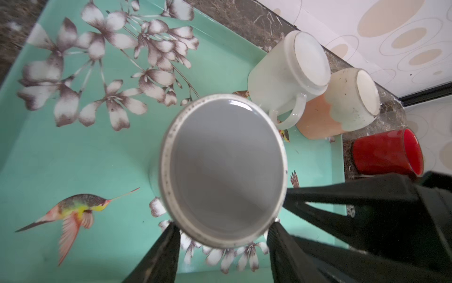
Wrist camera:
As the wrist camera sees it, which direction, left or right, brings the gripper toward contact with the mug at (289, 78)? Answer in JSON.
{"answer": "right"}
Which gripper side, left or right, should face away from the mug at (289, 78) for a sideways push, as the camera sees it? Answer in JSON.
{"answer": "left"}
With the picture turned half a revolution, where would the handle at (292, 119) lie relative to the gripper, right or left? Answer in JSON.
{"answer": "left"}
